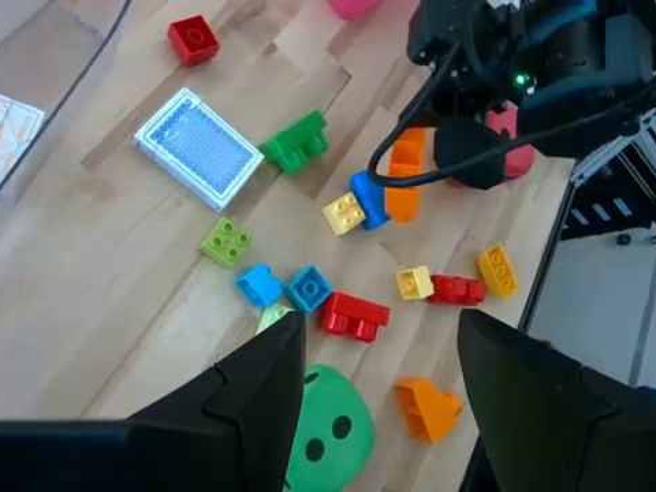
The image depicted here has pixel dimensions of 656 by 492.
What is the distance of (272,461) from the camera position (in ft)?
0.247

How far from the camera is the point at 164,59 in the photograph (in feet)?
1.323

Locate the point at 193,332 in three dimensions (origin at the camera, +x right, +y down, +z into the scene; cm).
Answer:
(-11.3, 7.3, 37.6)

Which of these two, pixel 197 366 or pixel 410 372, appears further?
pixel 410 372

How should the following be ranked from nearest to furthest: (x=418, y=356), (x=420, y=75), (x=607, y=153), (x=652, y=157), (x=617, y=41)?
(x=617, y=41)
(x=418, y=356)
(x=420, y=75)
(x=607, y=153)
(x=652, y=157)

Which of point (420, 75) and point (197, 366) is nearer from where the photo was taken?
point (197, 366)

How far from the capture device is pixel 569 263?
197.7 centimetres

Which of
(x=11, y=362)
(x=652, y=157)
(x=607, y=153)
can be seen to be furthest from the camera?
(x=652, y=157)

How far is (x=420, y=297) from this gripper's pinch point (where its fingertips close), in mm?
361

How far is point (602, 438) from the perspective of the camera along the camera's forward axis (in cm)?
5.5

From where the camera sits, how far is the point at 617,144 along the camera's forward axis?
65.3 cm

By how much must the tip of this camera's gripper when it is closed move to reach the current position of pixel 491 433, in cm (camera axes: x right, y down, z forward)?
(1.8, 1.8, -2.2)

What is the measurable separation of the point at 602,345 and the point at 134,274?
7.294ft

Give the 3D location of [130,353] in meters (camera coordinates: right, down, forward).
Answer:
(-0.155, 0.084, 0.352)

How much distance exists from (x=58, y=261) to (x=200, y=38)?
0.733ft

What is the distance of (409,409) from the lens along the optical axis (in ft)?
1.489

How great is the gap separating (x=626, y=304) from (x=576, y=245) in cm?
46.7

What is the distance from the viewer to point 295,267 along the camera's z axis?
0.431m

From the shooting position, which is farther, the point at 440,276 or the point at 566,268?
the point at 566,268

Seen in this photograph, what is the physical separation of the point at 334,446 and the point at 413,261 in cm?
23.3

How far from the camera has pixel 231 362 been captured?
0.077m

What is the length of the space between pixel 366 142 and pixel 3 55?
0.329m

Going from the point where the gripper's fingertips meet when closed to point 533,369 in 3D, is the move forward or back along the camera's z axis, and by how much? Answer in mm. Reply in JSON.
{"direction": "back", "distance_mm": 37}

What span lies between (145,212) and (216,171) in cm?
6.8

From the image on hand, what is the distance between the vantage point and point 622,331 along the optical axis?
2.103 meters

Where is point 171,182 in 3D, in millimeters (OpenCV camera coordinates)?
(-135, -55, 389)

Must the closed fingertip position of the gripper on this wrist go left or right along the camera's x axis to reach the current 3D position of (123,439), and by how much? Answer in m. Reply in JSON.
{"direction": "left", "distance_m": 0.031}
